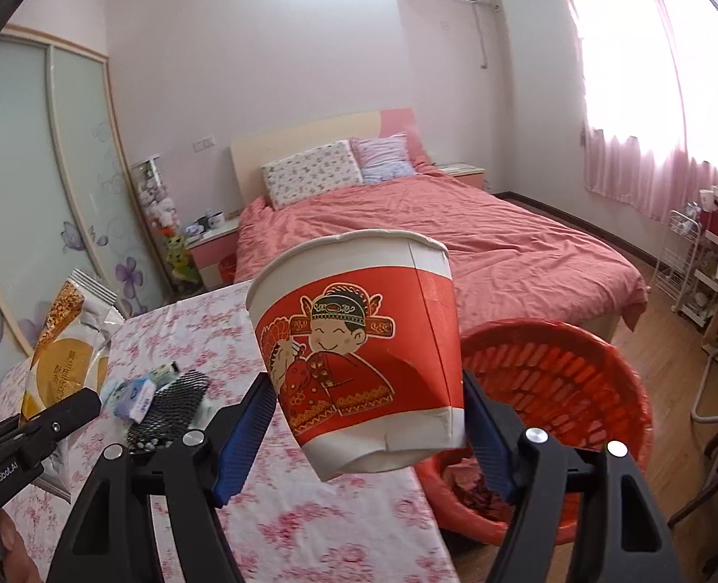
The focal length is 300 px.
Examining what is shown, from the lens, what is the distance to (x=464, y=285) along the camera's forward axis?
85.1 centimetres

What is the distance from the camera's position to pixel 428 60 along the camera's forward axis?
6.713ft

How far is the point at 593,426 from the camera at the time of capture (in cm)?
28.3

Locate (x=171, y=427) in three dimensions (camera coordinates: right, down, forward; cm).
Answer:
(-19.7, 14.0, 24.9)

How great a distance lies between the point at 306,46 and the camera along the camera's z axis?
1766 millimetres

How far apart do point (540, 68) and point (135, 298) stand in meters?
3.748

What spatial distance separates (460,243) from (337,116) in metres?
1.614

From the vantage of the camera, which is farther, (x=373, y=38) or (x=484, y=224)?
(x=373, y=38)

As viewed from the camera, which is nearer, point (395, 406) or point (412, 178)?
point (395, 406)

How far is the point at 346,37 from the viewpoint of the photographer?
1.800 meters

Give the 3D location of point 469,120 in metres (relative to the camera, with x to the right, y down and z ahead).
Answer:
(1.029, -1.631, 2.420)

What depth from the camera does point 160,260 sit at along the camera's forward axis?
85.54 inches

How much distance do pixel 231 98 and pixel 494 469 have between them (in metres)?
2.531

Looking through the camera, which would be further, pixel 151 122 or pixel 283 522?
pixel 151 122

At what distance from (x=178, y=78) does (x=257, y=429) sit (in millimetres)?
2631

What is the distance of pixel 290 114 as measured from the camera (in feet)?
6.621

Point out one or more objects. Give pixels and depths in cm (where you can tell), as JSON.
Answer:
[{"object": "wrapper", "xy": [67, 352]}, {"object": "red mesh basket", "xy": [554, 391]}, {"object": "pink bed", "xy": [499, 253], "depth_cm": 101.0}]

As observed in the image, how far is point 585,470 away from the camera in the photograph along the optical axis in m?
0.055
